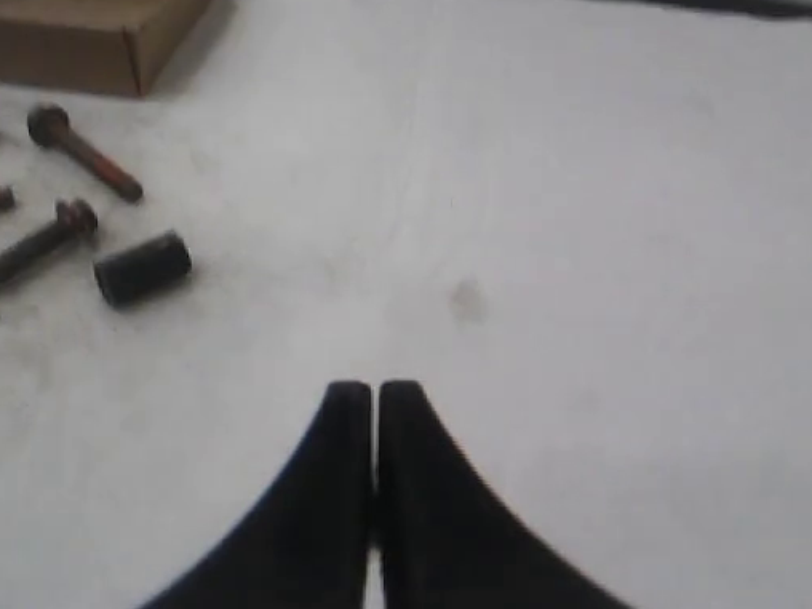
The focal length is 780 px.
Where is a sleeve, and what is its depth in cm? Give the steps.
Position in the image: (144, 269)
Opposite edges: (99, 289), (189, 252)
Apparent size = sqrt((189 - 99)**2 + (289 - 252)**2) = 97 px
Real size ~ 3.9 cm
Depth = focal length * real size / apparent size = 780 * 3.9 / 97 = 31.4 cm
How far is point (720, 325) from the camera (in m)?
0.330
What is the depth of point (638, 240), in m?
0.368
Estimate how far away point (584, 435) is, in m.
0.285
